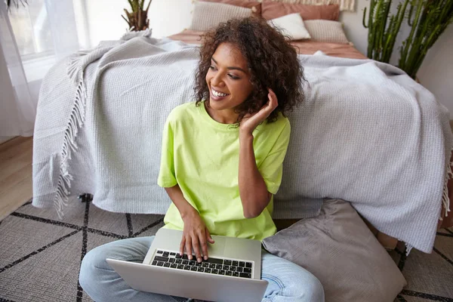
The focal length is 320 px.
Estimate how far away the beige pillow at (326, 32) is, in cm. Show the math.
Opposite edges: (304, 20), (348, 42)
Physical size ≈ 39.5 cm
Size in the image = √((348 − 304)² + (42 − 20)²) = 49 px
Depth = focal length × physical size / size in the image = 320 × 39.5 / 49 = 258.0 cm
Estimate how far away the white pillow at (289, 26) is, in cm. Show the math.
Opposite edges: (268, 21), (310, 37)
Physical size ≈ 34.6 cm
Size in the image = √((310 − 268)² + (37 − 21)²) = 45 px
Depth = focal length × physical size / size in the image = 320 × 34.6 / 45 = 246.0 cm
